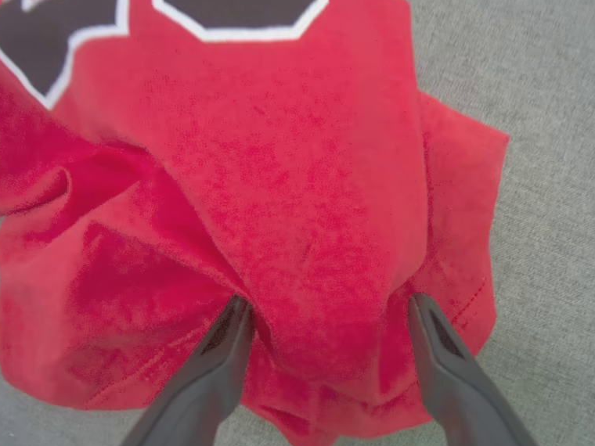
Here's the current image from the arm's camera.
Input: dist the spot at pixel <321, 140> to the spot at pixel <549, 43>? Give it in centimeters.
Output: 14.8cm.
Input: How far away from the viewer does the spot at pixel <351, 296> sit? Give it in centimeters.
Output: 9.6cm.
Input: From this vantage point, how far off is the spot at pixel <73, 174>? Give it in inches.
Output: 4.9in.
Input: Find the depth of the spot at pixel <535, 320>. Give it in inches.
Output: 5.5in.
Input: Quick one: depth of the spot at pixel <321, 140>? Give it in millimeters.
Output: 91mm.
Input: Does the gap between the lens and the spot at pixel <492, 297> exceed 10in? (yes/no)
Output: No.
